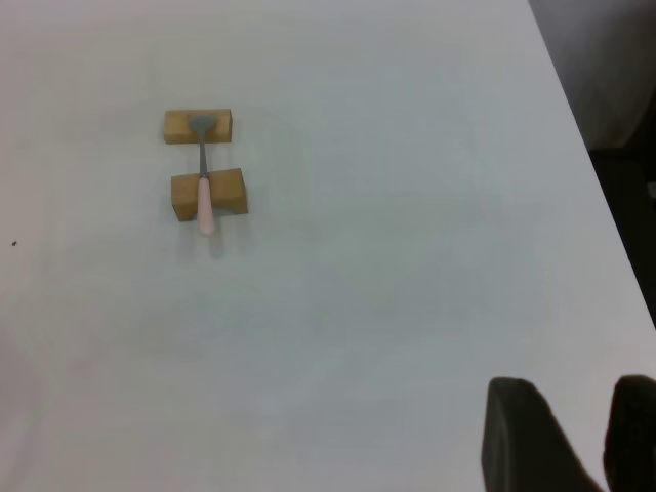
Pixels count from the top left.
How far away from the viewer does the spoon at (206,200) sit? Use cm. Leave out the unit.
53.0

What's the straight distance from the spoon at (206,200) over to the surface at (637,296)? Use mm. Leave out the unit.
373

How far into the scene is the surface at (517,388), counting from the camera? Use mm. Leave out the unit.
116

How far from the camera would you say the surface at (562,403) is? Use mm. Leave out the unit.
483

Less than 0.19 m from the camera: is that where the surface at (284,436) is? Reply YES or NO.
NO.

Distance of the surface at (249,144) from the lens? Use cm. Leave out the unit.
60.9

